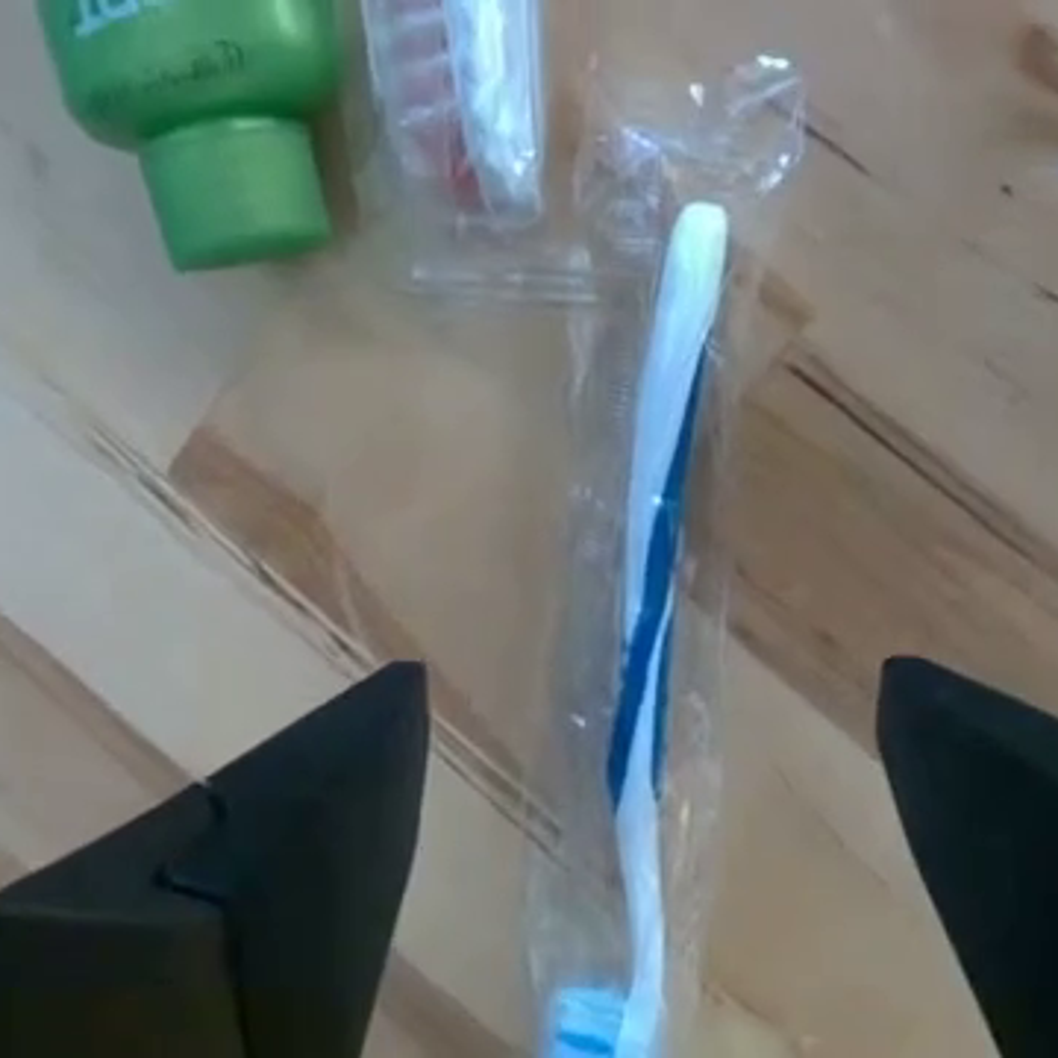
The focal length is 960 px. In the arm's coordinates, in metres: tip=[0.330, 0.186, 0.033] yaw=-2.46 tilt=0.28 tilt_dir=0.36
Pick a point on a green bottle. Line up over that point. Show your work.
Green bottle: pixel (198, 77)
Spot straight below the gripper: (718, 588)
Gap right in the picture ≈ -0.063 m
Gap up in the picture ≈ 0.069 m
Picture right, in the arm's axes = (cos(yaw), sin(yaw)) = (cos(-2.46), sin(-2.46)) = (-0.777, -0.630)
Picture up, in the arm's axes = (-sin(yaw), cos(yaw)) = (0.630, -0.777)
Move = gap right × picture right + gap up × picture up = -0.063 × (-0.777, -0.630) + 0.069 × (0.630, -0.777) = (0.092, -0.014) m
Target = tip + move = (0.330, 0.186) + (0.092, -0.014) = (0.422, 0.172) m
Length of the move = √(0.092² + (-0.014)²) = 0.093 m
Lined up to begin with (within 0.02 m)? 0.093 ≥ 0.02, so no
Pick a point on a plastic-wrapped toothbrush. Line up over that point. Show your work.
Plastic-wrapped toothbrush: pixel (609, 1012)
Spot straight below the gripper: (718, 588)
Gap right in the picture ≈ -0.014 m
Gap up in the picture ≈ -0.071 m
Picture right, in the arm's axes = (cos(yaw), sin(yaw)) = (cos(-2.46), sin(-2.46)) = (-0.777, -0.630)
Picture up, in the arm's axes = (-sin(yaw), cos(yaw)) = (0.630, -0.777)
Move = gap right × picture right + gap up × picture up = -0.014 × (-0.777, -0.630) + (-0.071) × (0.630, -0.777) = (-0.034, 0.064) m
Target = tip + move = (0.330, 0.186) + (-0.034, 0.064) = (0.296, 0.250) m
Length of the move = √((-0.034)² + 0.064²) = 0.072 m
Lined up to begin with (within 0.02 m)? 0.072 ≥ 0.02, so no
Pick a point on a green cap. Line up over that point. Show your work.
Green cap: pixel (230, 174)
Spot straight below the gripper: (718, 588)
Gap right in the picture ≈ -0.061 m
Gap up in the picture ≈ 0.058 m
Picture right, in the arm's axes = (cos(yaw), sin(yaw)) = (cos(-2.46), sin(-2.46)) = (-0.777, -0.630)
Picture up, in the arm's axes = (-sin(yaw), cos(yaw)) = (0.630, -0.777)
Move = gap right × picture right + gap up × picture up = -0.061 × (-0.777, -0.630) + 0.058 × (0.630, -0.777) = (0.084, -0.007) m
Target = tip + move = (0.330, 0.186) + (0.084, -0.007) = (0.414, 0.179) m
Length of the move = √(0.084² + (-0.007)²) = 0.084 m
Lined up to begin with (within 0.02 m)? 0.084 ≥ 0.02, so no
